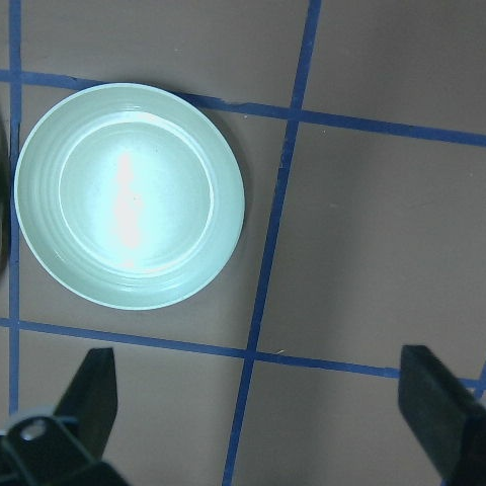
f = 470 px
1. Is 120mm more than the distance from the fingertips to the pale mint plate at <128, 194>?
no
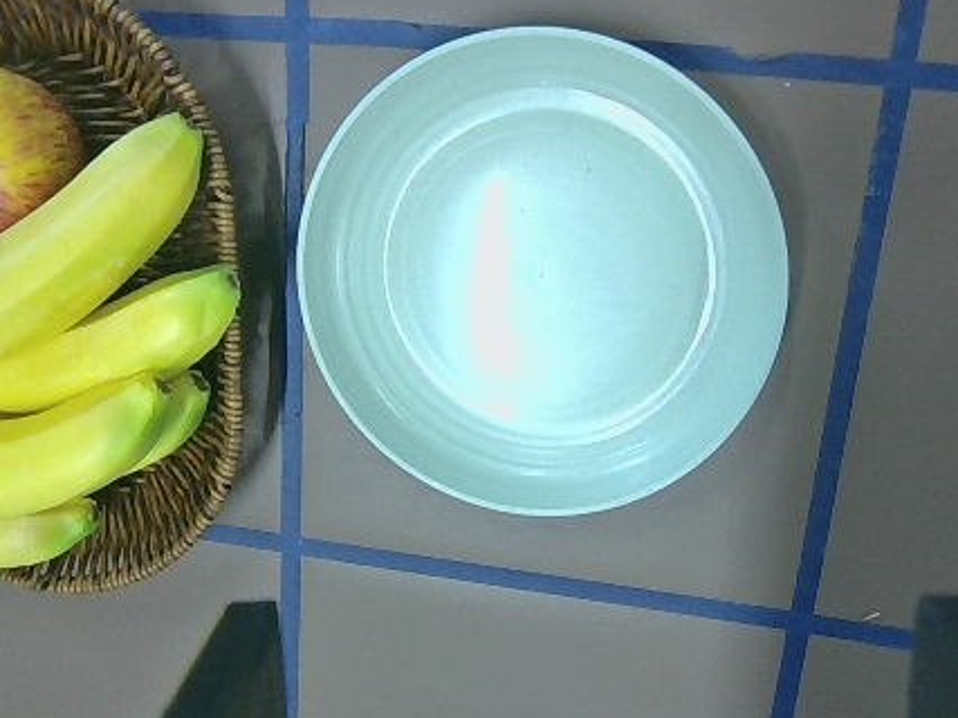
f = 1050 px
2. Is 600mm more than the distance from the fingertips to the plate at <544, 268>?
yes
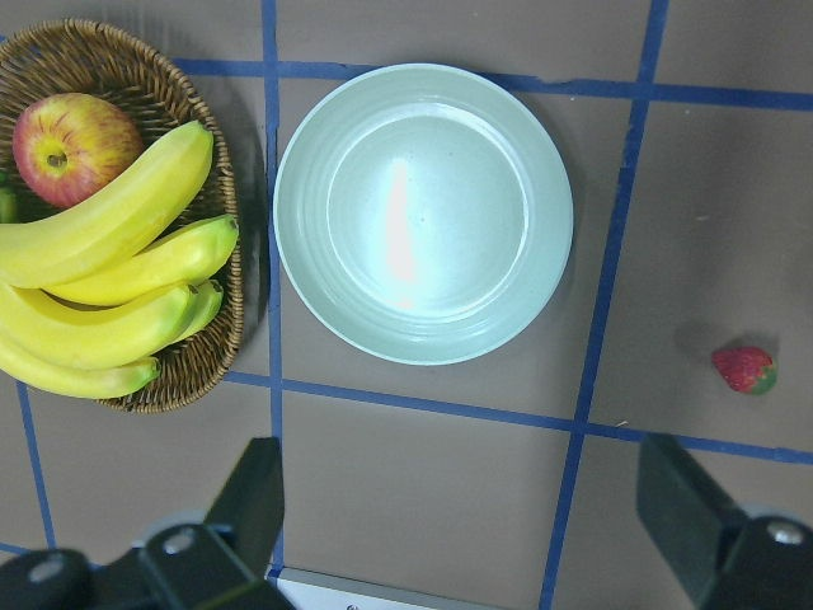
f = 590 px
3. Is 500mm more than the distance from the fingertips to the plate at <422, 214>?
yes
